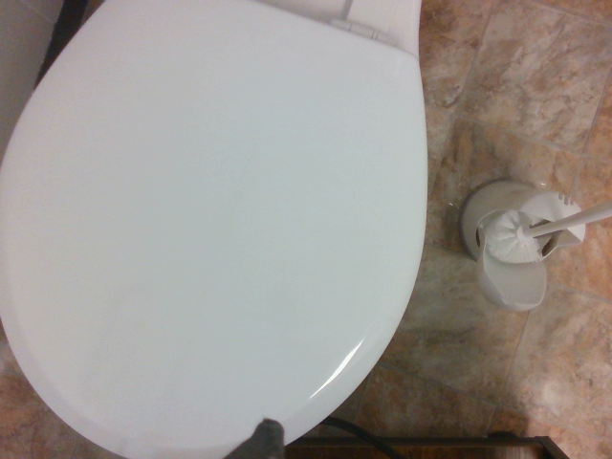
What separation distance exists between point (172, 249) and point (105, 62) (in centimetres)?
14.3

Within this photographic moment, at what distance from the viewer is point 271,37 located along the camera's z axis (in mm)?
416

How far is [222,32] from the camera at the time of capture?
42.3 centimetres

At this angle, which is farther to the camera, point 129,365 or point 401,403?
point 401,403

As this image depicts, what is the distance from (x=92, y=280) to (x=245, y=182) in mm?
126

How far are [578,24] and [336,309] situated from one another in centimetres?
65.9

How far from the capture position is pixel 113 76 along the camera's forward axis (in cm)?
41.4

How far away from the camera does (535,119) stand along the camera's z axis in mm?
822

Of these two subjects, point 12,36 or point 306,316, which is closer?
point 306,316

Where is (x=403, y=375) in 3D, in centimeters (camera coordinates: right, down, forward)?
(13.5, 21.4, 82.3)

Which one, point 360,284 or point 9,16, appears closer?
point 360,284

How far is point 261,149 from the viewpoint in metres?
0.40

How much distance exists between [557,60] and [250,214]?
0.62m

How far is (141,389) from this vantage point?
0.40 meters

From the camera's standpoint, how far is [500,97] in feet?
2.70

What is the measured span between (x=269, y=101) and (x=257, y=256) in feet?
0.35

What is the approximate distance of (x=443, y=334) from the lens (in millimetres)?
823

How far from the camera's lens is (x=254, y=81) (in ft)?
1.34

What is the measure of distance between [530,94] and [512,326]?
0.33 metres

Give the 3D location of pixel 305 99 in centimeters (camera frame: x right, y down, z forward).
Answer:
(-0.1, -8.6, 40.3)

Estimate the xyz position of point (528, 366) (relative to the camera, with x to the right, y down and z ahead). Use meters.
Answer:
(0.309, 0.200, 0.818)
